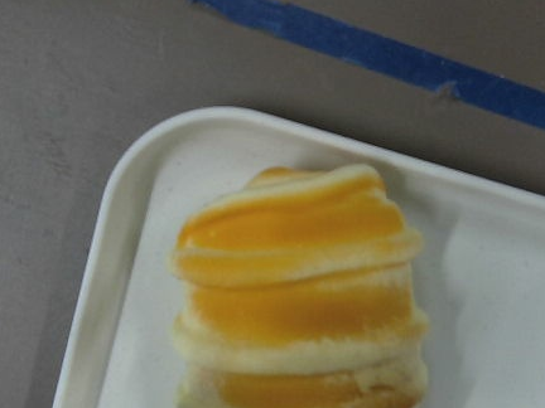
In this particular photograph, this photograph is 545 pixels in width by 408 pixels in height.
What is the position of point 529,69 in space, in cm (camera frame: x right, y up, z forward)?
(7.3, 3.8, 16.4)

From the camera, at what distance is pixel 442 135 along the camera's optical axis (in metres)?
0.17

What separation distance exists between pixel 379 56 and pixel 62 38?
0.292ft

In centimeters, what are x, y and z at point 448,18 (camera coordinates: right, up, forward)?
(4.9, 5.2, 16.3)

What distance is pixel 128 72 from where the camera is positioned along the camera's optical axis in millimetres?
169

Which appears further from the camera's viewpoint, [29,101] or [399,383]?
[29,101]

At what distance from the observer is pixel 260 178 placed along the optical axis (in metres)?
0.16

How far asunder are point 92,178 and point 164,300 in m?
0.04

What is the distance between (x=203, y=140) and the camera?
16.7 cm

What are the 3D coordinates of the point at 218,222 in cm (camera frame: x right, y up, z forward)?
(-1.3, -0.4, 14.3)

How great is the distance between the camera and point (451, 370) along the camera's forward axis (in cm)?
17.5

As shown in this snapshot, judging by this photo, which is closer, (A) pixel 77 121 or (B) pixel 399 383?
(B) pixel 399 383

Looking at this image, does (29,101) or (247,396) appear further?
(29,101)

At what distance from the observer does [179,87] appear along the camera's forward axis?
0.17m

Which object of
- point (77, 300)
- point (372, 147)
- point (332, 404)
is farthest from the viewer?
point (77, 300)

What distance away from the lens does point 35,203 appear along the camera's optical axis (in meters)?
0.17

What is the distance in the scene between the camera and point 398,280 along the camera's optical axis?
5.57 inches

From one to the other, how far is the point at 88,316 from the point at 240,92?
0.08 m

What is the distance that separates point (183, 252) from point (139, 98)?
0.05m

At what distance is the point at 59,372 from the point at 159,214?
0.196 feet

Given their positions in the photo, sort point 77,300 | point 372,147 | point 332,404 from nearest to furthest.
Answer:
point 332,404 → point 372,147 → point 77,300

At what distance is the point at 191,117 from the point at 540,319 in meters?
0.12

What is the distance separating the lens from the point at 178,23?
0.17 meters
